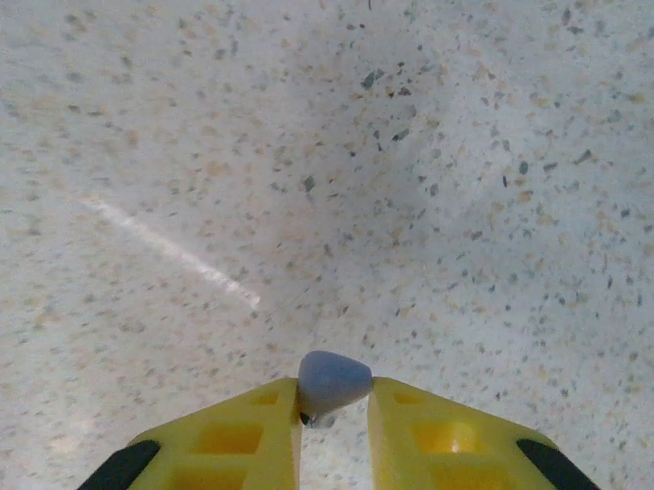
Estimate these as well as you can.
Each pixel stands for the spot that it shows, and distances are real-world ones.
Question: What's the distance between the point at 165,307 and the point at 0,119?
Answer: ~7.0 centimetres

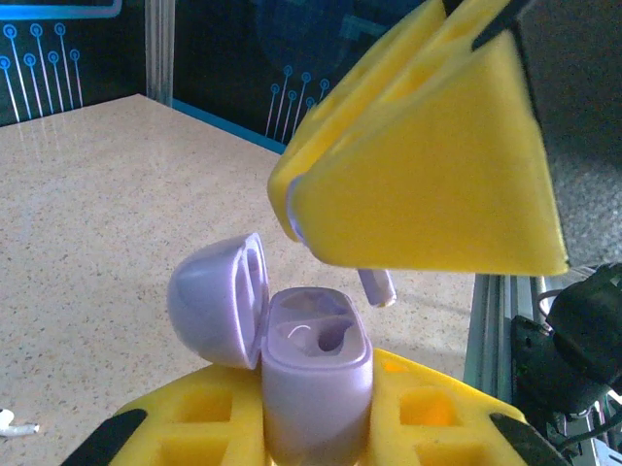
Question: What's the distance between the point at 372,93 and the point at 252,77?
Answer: ~68.8 centimetres

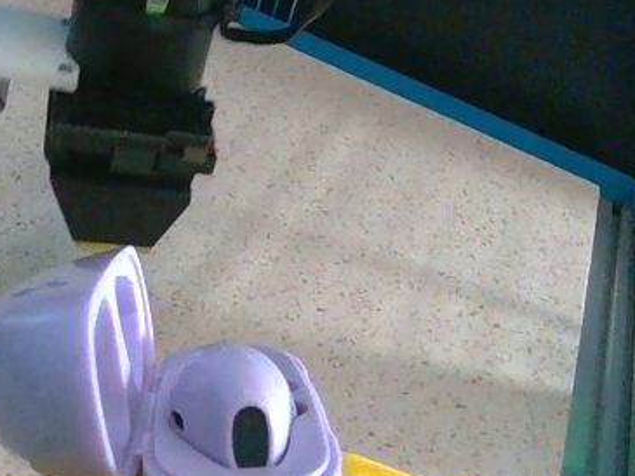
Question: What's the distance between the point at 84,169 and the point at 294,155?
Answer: ~25.7 centimetres

